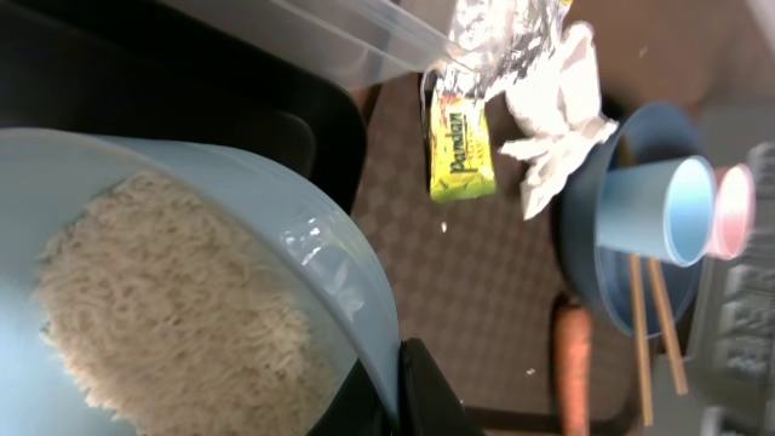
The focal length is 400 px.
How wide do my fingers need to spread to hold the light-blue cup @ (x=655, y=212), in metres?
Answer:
Roughly 0.083 metres
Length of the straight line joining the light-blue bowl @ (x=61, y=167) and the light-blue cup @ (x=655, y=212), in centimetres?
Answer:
Roughly 30.8 centimetres
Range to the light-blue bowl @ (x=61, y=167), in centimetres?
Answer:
Roughly 9.0 centimetres
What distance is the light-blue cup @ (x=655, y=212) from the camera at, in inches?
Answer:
Roughly 10.4 inches
